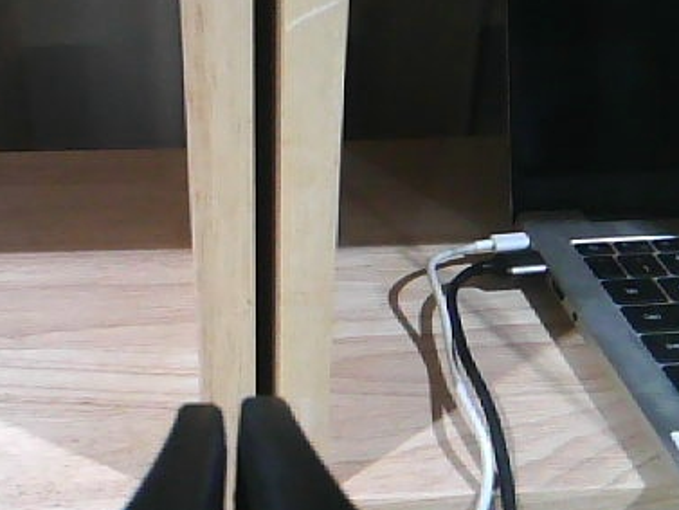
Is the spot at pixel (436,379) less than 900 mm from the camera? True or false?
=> True
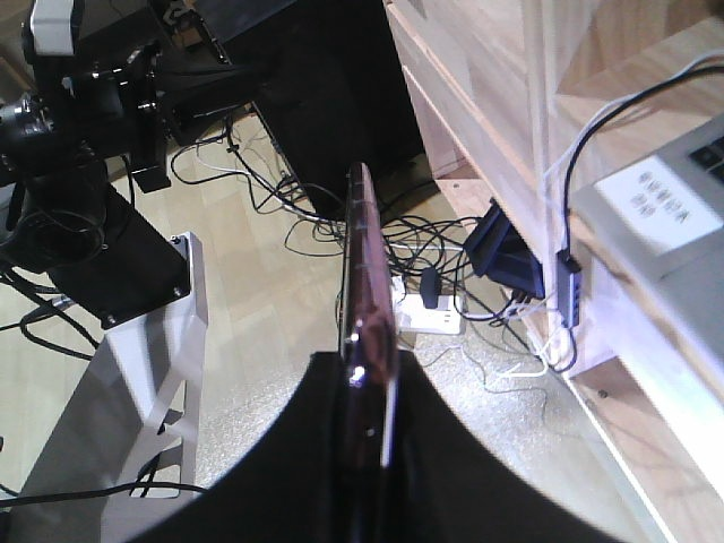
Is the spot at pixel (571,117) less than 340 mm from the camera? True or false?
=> False
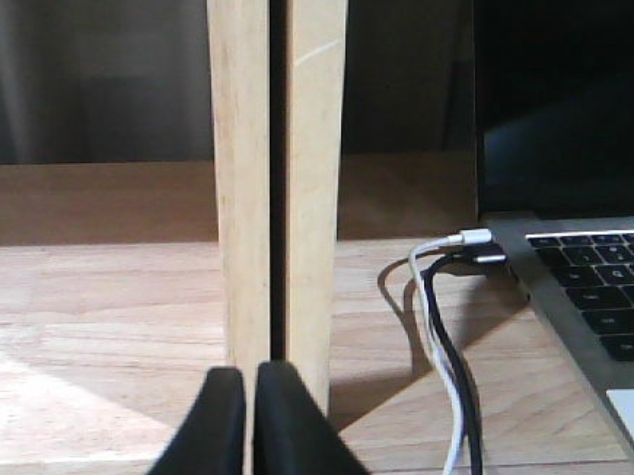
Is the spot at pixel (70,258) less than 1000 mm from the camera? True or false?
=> True
